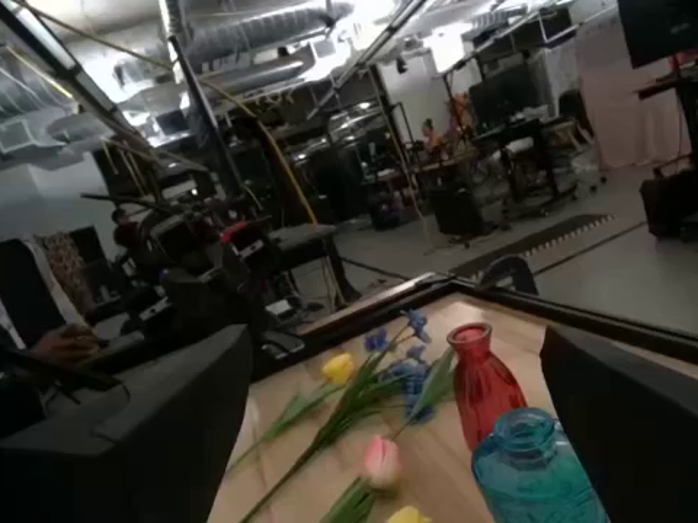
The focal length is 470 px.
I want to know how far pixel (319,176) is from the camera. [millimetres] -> 5919
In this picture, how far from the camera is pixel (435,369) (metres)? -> 0.510
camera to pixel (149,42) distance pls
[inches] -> 156.4
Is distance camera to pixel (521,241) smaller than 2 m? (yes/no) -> no
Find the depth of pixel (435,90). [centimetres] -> 567.1
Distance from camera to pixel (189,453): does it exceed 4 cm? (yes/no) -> yes
